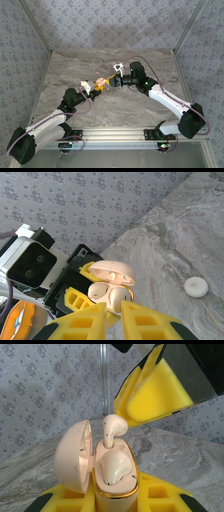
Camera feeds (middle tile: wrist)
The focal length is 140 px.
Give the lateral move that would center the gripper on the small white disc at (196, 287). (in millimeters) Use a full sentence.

The horizontal offset in the image from the tool tip to the small white disc at (196, 287) is 192 mm to the right.

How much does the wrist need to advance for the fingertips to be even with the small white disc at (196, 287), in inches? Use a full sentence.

Counting only the direction the gripper points, the small white disc at (196, 287) is ahead of the jaw tips by 7.1 in.

